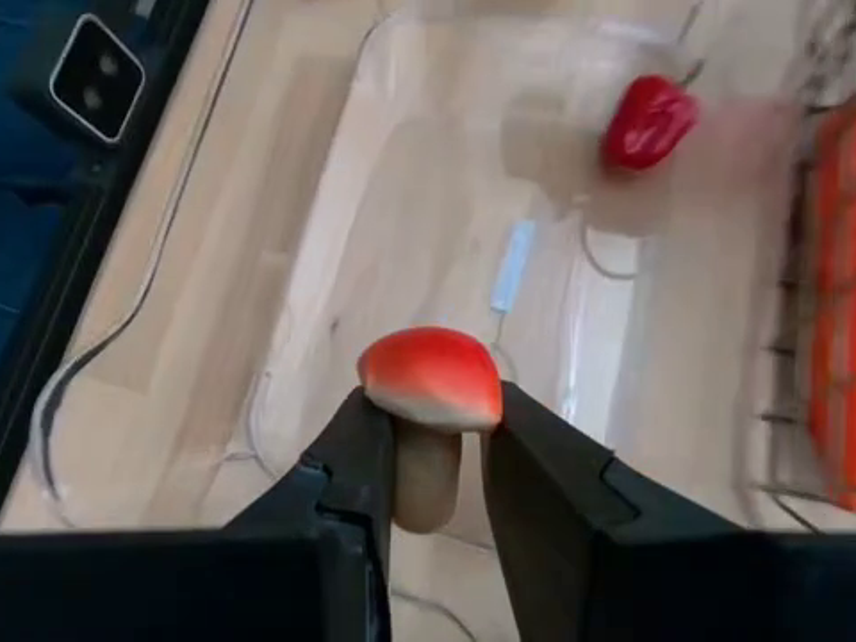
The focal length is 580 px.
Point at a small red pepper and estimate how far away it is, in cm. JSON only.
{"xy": [655, 116], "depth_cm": 21.6}
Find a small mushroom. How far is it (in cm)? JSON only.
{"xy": [425, 368], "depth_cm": 8.7}
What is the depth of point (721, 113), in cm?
23.7
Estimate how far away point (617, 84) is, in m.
0.248
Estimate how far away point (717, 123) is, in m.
0.236
